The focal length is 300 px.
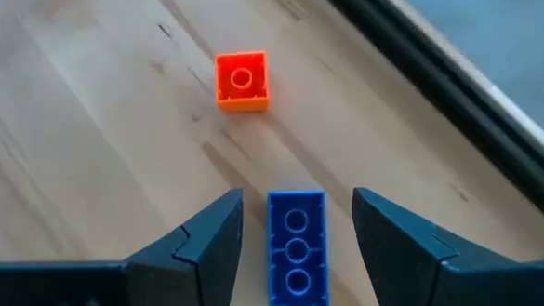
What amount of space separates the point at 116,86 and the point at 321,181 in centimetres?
15.5

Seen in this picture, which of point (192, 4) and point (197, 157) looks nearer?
point (197, 157)

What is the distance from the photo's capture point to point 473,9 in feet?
0.722

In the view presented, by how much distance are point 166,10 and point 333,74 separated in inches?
5.20

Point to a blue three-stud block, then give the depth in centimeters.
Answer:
[296,250], 16.7 centimeters

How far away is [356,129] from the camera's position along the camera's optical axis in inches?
8.03

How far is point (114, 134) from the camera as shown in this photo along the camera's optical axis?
0.202 m

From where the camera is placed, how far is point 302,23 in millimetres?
221

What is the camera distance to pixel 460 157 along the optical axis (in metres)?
0.200

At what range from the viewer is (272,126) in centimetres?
20.4

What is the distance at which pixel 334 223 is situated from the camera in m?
0.192

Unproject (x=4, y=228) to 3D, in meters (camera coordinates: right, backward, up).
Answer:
(-0.168, -0.188, -0.047)

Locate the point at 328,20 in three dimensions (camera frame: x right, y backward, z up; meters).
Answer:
(0.042, -0.221, 0.098)

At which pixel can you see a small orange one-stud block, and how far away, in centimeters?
(240, 79), 18.7 centimeters

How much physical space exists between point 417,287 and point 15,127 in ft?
0.820

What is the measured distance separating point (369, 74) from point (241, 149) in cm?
10.5

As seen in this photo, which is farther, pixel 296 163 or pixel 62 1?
pixel 62 1

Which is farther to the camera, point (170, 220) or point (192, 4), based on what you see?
point (192, 4)

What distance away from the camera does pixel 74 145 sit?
200 millimetres
